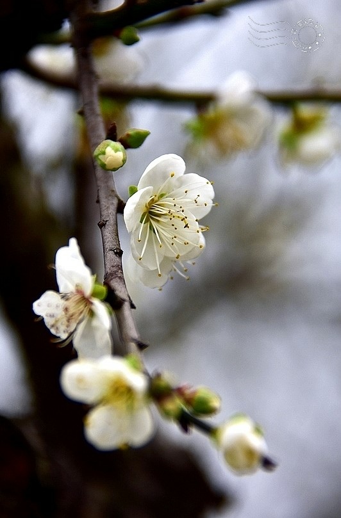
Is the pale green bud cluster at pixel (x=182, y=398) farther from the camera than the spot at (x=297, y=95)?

Nope.

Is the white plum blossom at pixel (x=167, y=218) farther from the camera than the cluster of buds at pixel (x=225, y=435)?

Yep.

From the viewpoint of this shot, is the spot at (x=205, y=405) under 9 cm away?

Nope.

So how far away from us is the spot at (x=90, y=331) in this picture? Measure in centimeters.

It's roughly 18.2 cm from the lens.

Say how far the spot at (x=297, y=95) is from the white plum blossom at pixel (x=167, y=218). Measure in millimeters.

About 112 mm, straight-line.

